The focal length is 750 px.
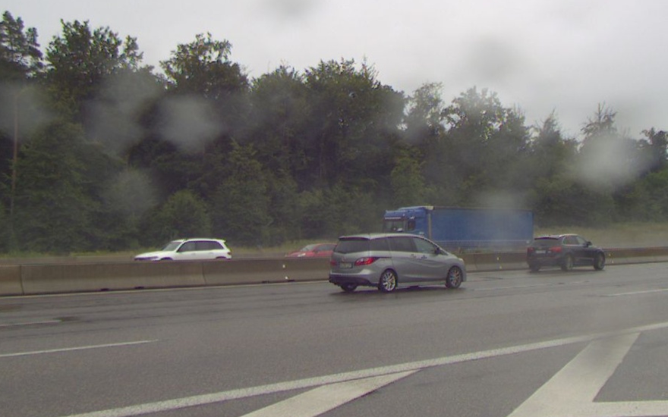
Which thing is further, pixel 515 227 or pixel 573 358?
pixel 515 227

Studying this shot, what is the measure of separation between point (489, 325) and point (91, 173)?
69.0m

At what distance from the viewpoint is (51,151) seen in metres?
66.0

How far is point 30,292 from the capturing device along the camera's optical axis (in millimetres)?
20669

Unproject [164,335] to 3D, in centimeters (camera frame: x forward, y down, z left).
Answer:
(1027, 170, 237)

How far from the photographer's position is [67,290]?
21.5 metres

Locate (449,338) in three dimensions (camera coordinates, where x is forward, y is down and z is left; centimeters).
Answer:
(986, 163, -150)

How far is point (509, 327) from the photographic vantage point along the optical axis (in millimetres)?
10975

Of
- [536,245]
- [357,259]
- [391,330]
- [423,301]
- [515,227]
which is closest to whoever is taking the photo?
[391,330]

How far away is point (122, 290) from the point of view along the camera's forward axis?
22.6 m

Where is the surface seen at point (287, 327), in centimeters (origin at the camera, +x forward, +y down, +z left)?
(1128, 172, 72)

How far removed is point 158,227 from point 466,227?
3343cm

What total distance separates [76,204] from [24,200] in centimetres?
527

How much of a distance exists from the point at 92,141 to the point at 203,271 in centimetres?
5593

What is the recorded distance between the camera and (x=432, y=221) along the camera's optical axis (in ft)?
184

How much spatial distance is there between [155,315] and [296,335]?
12.9 feet

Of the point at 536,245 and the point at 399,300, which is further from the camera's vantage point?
the point at 536,245

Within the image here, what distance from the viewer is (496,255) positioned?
35577 mm

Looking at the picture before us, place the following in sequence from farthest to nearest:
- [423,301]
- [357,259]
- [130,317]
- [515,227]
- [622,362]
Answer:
[515,227] → [357,259] → [423,301] → [130,317] → [622,362]

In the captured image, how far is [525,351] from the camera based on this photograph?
8.53m

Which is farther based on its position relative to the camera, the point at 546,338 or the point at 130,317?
the point at 130,317

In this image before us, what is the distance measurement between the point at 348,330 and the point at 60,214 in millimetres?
61795

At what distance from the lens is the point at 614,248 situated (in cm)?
4322
